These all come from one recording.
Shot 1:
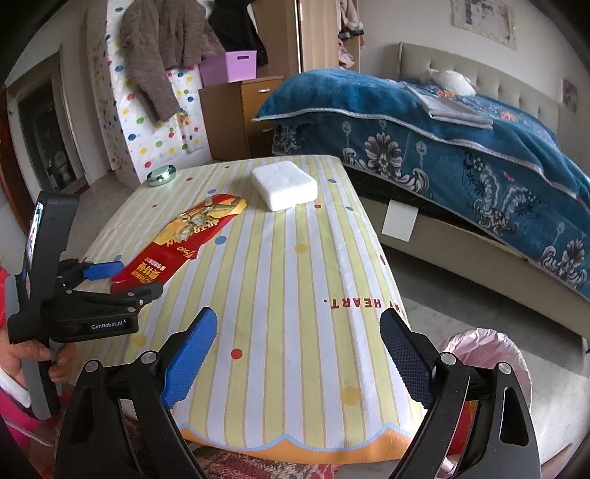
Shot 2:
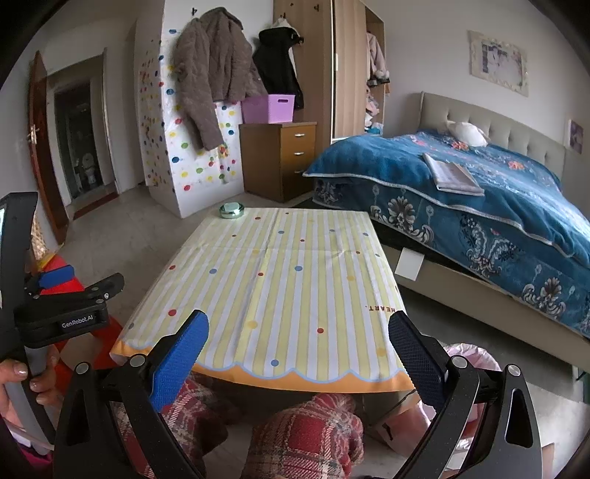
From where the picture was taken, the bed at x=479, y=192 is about 43.8 centimeters away.
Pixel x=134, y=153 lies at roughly 211.9 centimeters from the camera.
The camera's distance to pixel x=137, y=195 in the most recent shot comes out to 202.9 centimeters.
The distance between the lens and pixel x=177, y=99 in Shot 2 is 105.5 centimeters.
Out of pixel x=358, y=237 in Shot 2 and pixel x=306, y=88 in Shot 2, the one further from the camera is pixel x=306, y=88 in Shot 2.
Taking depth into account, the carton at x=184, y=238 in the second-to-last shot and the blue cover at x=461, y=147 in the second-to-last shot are 50.4 centimeters apart.
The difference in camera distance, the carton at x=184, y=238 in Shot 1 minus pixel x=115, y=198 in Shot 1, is -109.8 centimeters.
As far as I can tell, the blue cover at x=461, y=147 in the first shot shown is 33.0 centimeters from the camera.
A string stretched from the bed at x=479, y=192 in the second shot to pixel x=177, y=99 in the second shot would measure 160.4 centimeters.
